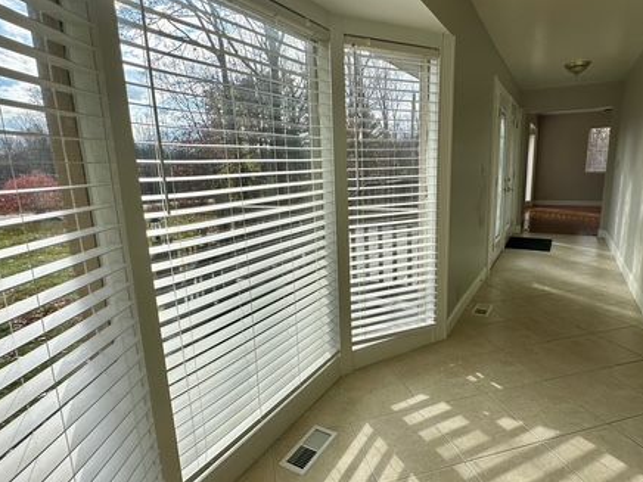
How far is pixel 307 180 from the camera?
182 cm

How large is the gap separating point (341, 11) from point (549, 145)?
9.43 meters

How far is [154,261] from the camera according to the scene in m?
1.19

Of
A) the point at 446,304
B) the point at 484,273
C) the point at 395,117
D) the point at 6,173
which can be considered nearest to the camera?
the point at 6,173

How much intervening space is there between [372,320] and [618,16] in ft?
10.4

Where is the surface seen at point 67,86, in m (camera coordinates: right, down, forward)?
(-0.57, -0.35, 0.92)

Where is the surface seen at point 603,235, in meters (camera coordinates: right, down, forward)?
(4.29, -0.08, 5.50)

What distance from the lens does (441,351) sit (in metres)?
2.49

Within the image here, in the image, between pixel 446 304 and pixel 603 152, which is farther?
pixel 603 152

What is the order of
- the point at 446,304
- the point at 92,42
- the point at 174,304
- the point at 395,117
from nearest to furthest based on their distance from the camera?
the point at 92,42, the point at 174,304, the point at 395,117, the point at 446,304

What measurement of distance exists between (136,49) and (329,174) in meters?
1.03

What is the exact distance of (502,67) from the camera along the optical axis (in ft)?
13.6

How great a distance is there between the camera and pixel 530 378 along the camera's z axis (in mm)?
2131

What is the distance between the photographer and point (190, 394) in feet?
4.45

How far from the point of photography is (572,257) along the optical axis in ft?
15.5

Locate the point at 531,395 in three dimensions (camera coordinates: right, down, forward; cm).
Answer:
(114, 83, 197)

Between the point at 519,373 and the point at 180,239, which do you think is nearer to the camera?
the point at 180,239

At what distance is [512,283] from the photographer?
3822 mm

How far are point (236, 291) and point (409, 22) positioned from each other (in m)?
1.67

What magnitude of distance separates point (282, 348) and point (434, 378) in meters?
0.99

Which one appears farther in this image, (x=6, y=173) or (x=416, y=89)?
(x=416, y=89)

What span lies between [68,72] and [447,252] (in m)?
2.18

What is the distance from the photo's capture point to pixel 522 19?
3.03 meters
